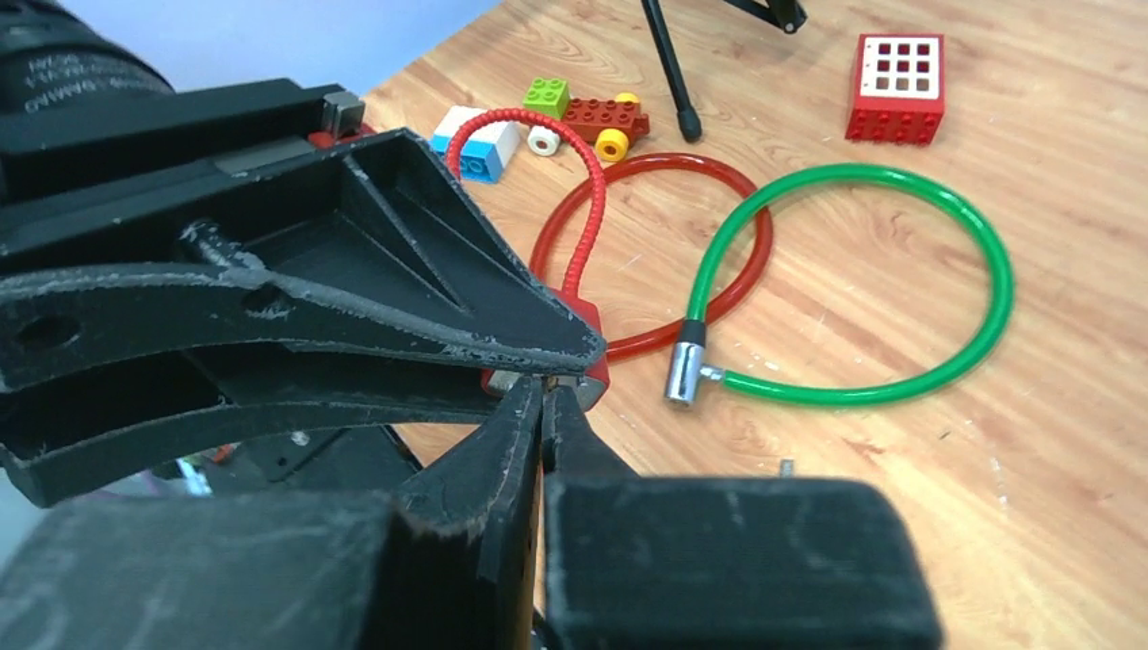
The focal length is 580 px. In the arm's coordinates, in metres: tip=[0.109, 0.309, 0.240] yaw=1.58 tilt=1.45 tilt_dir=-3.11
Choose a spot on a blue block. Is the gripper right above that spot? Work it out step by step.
Blue block: at (483, 169)
Spot straight below the gripper: (544, 392)
Error right in the picture ≈ -0.112 m
Error up in the picture ≈ 0.326 m
Picture right, in the arm's axes = (cos(yaw), sin(yaw)) = (cos(1.58), sin(1.58)) = (-0.009, 1.000)
Picture up, in the arm's axes = (-sin(yaw), cos(yaw)) = (-1.000, -0.009)
Move = error right × picture right + error up × picture up = -0.112 × (-0.009, 1.000) + 0.326 × (-1.000, -0.009) = (-0.325, -0.115) m
New position = tip + move = (0.109, 0.309) + (-0.325, -0.115) = (-0.216, 0.194) m
Distance to move = √((-0.325)² + (-0.115)²) = 0.345 m
Lined up (within 0.02 m)? 0.345 ≥ 0.02, so no
